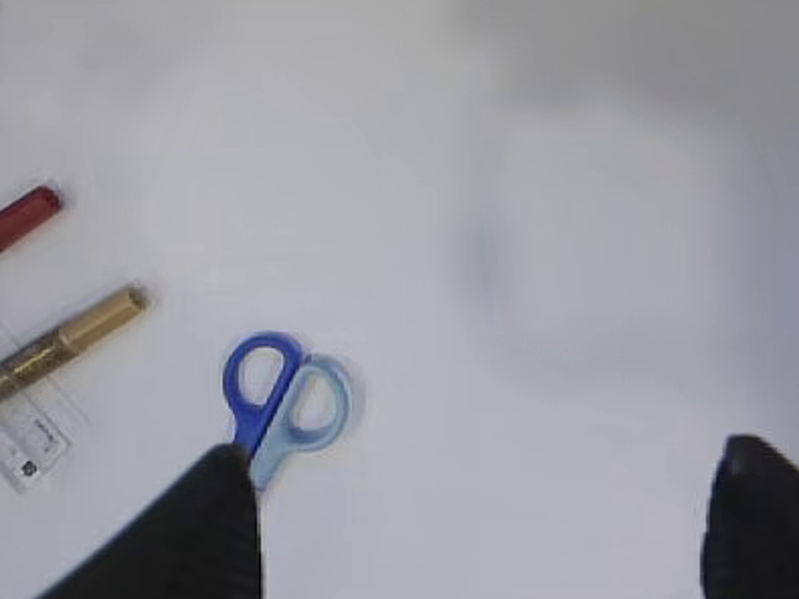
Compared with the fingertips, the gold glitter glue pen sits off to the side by 143 millimetres left.
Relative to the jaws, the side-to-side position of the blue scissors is 76 millimetres left.
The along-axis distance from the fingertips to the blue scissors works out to 222 millimetres.
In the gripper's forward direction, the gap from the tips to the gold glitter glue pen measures 248 millimetres.
